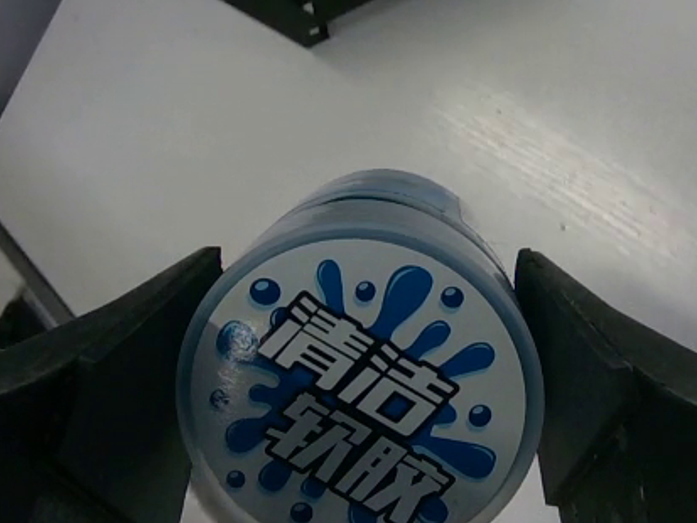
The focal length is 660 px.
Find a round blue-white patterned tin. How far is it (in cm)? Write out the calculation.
Location: (363, 395)
Opposite edges: (211, 484), (510, 287)
Size in pixels = sqrt((510 - 211)**2 + (484 - 287)**2) = 358 px
Real size ~ 6.1 cm
Distance from the camera = focal length * real size / size in pixels = 660 * 6.1 / 358 = 11.2 cm
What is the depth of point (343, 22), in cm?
45.6
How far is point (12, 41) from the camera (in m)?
0.632
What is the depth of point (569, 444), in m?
0.098
